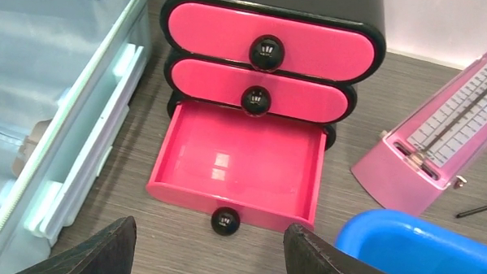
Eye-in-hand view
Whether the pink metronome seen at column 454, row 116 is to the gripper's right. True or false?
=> True.
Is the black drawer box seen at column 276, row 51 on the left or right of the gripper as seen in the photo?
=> Right.
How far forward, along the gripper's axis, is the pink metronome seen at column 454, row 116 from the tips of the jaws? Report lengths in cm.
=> 17.2 cm.
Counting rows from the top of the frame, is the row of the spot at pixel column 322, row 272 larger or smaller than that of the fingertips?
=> Larger.
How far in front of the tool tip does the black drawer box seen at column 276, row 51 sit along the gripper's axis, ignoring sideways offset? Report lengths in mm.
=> 191 mm.
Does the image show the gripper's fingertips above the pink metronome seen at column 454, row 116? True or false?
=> False.
